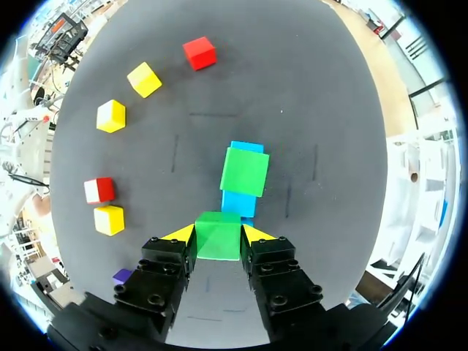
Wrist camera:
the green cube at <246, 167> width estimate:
1.1 inches.
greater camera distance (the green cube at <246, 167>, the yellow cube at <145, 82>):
The yellow cube.
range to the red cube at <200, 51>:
5.5 inches.
